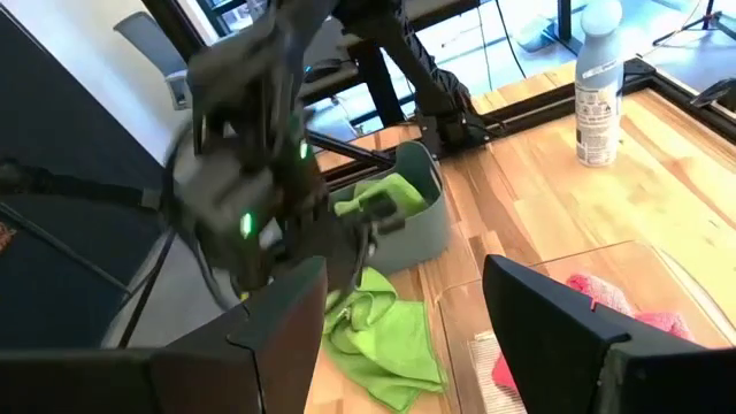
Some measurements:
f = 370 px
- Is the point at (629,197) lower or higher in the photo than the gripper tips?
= Higher.
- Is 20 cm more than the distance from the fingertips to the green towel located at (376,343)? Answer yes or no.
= No.
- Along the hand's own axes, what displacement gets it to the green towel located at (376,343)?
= 1.0 cm left, then 28.3 cm down, then 29.7 cm forward.
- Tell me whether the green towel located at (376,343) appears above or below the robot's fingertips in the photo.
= Below.
